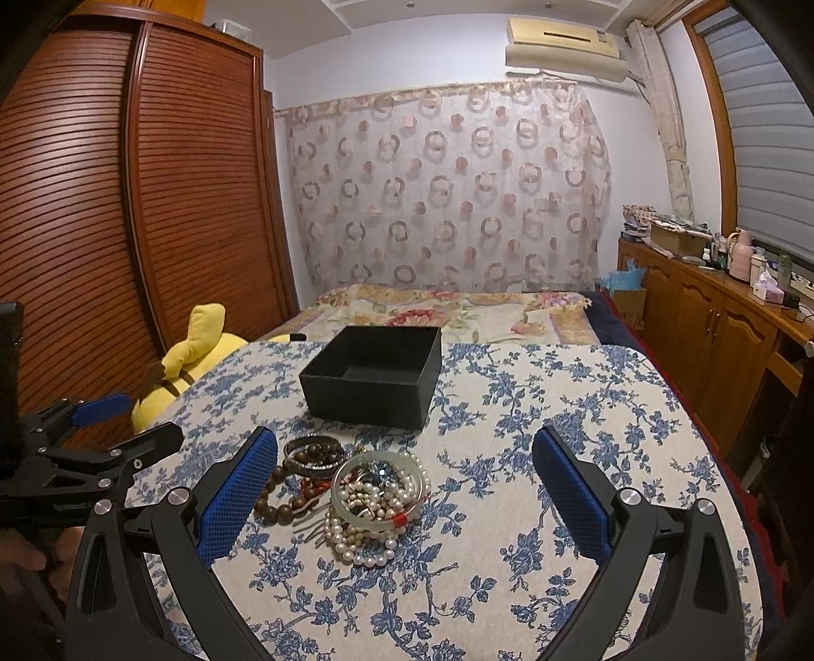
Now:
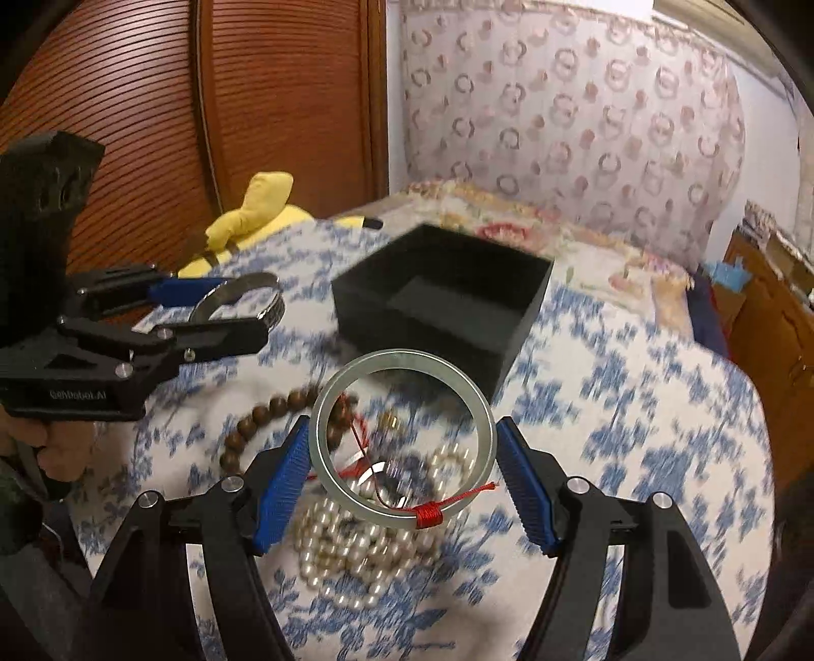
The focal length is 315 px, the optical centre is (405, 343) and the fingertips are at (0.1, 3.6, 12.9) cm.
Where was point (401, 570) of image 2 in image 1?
[401, 528]
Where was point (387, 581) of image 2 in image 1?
[395, 537]
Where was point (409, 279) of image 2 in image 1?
[346, 368]
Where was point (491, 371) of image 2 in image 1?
[416, 407]
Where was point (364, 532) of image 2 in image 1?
[369, 512]
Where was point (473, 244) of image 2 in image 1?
[383, 333]
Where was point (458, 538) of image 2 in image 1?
[429, 501]
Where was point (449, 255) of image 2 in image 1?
[369, 346]
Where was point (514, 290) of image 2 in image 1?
[419, 356]
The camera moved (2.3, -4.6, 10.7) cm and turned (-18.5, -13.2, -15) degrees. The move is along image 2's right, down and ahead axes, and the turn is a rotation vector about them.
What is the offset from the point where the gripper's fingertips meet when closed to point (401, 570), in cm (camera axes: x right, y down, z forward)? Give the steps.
In image 1: (401, 528)
Lens distortion: too large to triangulate
Estimated depth: about 12.5 cm
Right of the camera: about -0.2 cm
Down from the camera: about 11.2 cm
Offset = (right, down, depth) - fingertips = (-0.2, 11.2, 12.5) - (0.1, 3.6, 12.9) = (-0.3, 7.6, -0.4) cm
Between the fingers? no
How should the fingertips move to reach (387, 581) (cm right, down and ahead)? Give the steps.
In image 1: (395, 537)
Lens distortion: too large to triangulate
Estimated depth: about 12.1 cm
Right of the camera: about -0.9 cm
Down from the camera: about 11.7 cm
Offset = (right, down, depth) - fingertips = (-0.9, 11.7, 12.1) - (0.1, 3.6, 12.9) = (-1.0, 8.1, -0.8) cm
Between the fingers? no
